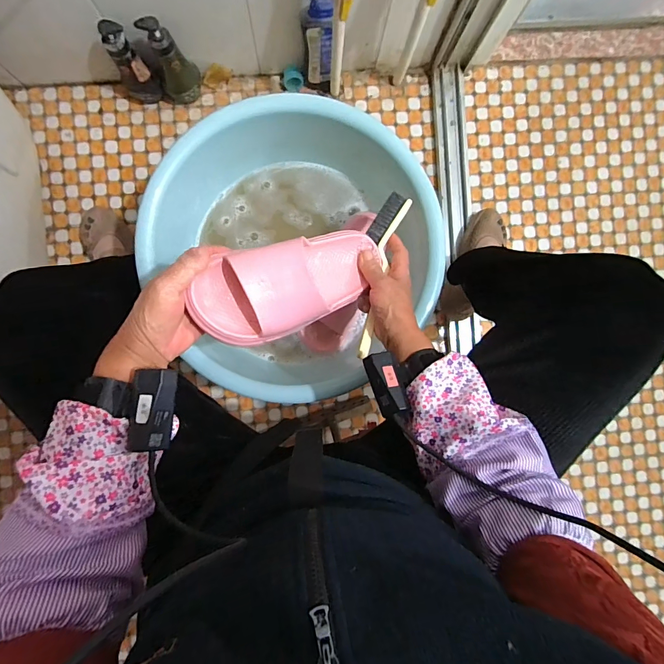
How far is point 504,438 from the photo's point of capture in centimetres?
36.0

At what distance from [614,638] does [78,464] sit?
0.364 metres

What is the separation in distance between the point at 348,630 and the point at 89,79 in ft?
3.499

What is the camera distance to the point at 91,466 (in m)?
0.299

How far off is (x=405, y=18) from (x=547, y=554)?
0.863m

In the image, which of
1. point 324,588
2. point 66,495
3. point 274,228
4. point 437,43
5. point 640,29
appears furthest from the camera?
point 640,29

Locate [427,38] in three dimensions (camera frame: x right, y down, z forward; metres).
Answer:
(0.188, -0.579, 0.749)

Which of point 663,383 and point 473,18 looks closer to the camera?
point 473,18

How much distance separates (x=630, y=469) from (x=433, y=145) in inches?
32.51

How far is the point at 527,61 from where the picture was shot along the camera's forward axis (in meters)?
0.843

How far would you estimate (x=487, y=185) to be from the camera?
0.847 m

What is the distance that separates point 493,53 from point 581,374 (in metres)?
0.796

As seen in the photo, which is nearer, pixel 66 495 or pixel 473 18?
pixel 66 495

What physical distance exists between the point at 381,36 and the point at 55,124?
71.3 centimetres

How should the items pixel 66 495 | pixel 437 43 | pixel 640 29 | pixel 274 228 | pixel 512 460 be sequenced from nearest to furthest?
pixel 66 495 → pixel 512 460 → pixel 274 228 → pixel 437 43 → pixel 640 29

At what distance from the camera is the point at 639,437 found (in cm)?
81.9

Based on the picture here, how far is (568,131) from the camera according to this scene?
855 mm

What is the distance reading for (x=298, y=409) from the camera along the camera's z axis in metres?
0.833

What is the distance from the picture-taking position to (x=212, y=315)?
1.292 ft

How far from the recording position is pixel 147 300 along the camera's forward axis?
34.8cm

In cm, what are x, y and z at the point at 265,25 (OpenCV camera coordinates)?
(-12.3, -56.6, 70.2)

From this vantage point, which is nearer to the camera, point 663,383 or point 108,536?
point 108,536

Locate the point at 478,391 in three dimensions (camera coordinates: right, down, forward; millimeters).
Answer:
(150, 61, 388)
